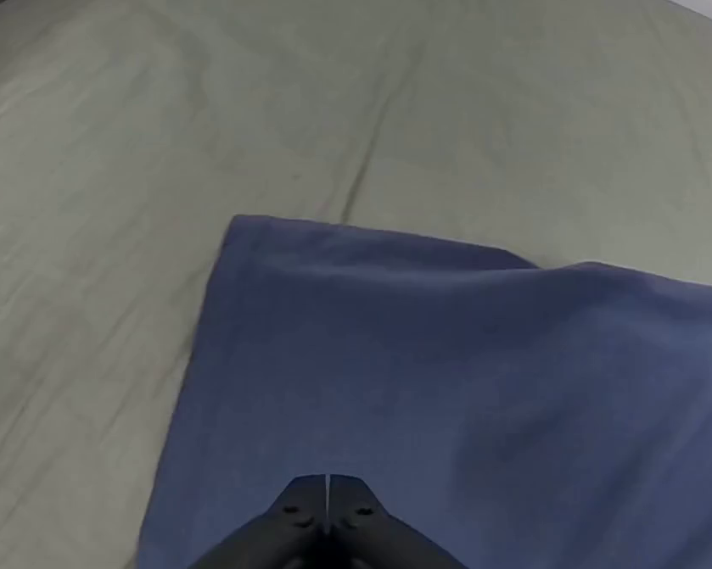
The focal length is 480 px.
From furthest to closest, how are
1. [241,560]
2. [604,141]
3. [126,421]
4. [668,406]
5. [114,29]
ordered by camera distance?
[114,29] → [604,141] → [668,406] → [126,421] → [241,560]

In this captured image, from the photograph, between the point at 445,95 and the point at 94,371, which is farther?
the point at 445,95

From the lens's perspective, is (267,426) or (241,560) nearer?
(241,560)

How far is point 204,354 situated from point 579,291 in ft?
0.65

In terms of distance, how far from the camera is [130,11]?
16.52 inches

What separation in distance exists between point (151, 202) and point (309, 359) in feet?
0.45

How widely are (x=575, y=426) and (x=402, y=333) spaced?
0.10m

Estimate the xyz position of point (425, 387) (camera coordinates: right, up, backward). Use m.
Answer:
(0.032, -0.046, -0.214)

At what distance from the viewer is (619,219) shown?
0.976 feet

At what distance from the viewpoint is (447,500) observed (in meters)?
0.18

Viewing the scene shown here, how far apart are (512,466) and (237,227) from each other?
0.603 feet

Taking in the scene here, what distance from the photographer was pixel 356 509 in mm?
89

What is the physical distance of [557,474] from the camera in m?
0.20

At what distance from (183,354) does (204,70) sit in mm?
252

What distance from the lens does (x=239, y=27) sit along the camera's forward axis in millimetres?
401

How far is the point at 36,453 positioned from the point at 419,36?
0.44 meters

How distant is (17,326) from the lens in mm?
206

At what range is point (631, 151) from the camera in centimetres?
35.1

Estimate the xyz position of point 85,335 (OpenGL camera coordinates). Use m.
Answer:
(-0.131, -0.025, -0.209)

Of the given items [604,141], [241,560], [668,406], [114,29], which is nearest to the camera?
[241,560]

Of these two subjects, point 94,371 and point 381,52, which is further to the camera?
point 381,52

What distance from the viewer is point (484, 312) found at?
0.24 metres

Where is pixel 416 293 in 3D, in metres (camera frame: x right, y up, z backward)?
(0.030, -0.005, -0.242)
